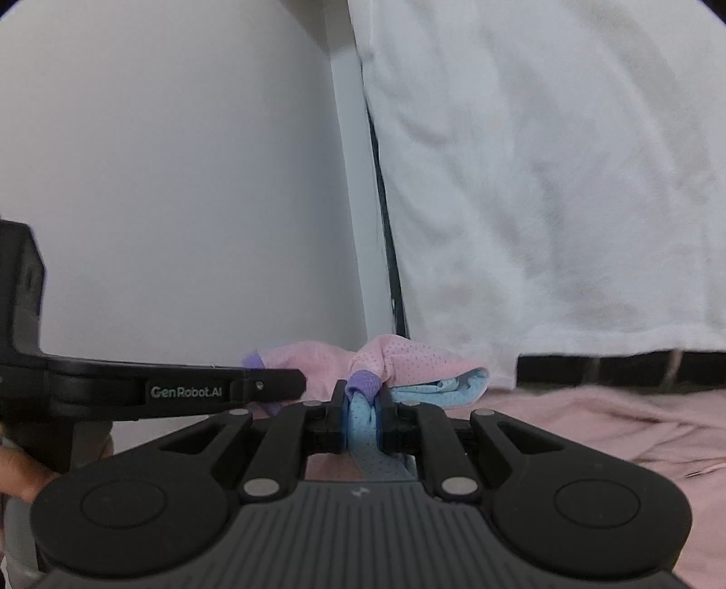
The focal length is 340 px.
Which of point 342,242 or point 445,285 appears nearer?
point 445,285

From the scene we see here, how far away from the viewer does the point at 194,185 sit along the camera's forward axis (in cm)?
34.8

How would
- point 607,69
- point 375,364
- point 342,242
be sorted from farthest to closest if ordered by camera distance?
point 342,242
point 607,69
point 375,364

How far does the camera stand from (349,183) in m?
0.587

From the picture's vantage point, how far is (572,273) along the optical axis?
0.309 metres

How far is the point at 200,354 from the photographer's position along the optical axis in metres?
0.370

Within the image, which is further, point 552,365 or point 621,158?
point 552,365

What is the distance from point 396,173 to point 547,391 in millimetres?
315

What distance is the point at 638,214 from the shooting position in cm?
25.3

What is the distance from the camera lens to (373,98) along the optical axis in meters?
0.323

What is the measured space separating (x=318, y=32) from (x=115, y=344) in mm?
641

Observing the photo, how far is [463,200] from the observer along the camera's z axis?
326mm

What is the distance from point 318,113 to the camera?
53.4cm

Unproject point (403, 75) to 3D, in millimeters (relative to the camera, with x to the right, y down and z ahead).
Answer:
(42, -250, 301)

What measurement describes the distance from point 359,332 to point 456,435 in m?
0.600

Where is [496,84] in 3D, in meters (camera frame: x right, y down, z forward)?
(0.136, -0.230, 0.275)

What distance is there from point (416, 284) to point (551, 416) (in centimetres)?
22.7

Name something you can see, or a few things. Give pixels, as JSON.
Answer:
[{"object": "pink mesh garment", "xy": [409, 358]}]
